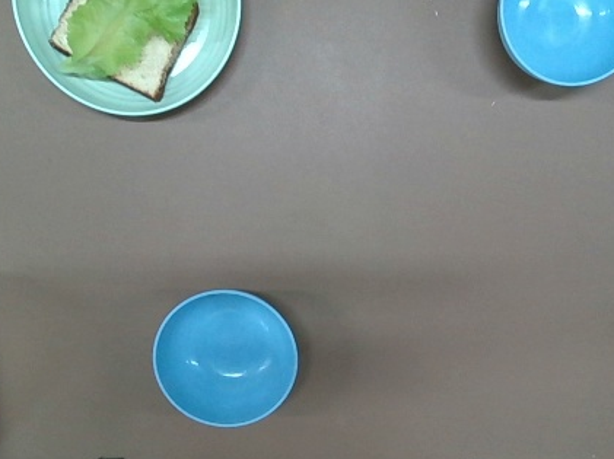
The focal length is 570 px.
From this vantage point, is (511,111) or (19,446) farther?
(19,446)

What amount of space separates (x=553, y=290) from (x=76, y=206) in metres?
0.484

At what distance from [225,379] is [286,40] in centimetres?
33.6

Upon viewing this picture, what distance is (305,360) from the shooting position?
0.578 meters

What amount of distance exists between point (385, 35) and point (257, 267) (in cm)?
25.3

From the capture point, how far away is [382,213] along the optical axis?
0.557 meters

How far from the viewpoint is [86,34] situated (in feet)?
1.663

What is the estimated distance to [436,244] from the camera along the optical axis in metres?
0.561

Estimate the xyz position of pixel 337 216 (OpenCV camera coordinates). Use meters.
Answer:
(0.030, -0.012, 0.558)

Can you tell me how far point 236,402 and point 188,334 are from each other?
8.3 cm

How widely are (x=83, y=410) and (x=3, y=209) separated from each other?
218mm

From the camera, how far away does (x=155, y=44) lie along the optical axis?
1.723 feet

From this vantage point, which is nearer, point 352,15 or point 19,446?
point 352,15

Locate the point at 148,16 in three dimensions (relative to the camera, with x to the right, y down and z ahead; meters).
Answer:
(-0.139, -0.186, 0.510)

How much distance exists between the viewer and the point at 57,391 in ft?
1.918

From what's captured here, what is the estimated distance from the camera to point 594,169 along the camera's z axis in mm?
550

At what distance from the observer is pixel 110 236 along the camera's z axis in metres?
0.562

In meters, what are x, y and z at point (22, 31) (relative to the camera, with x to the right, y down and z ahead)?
(-0.251, -0.174, 0.517)

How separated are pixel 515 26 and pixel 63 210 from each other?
46.3 centimetres

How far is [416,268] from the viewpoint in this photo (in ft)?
1.852
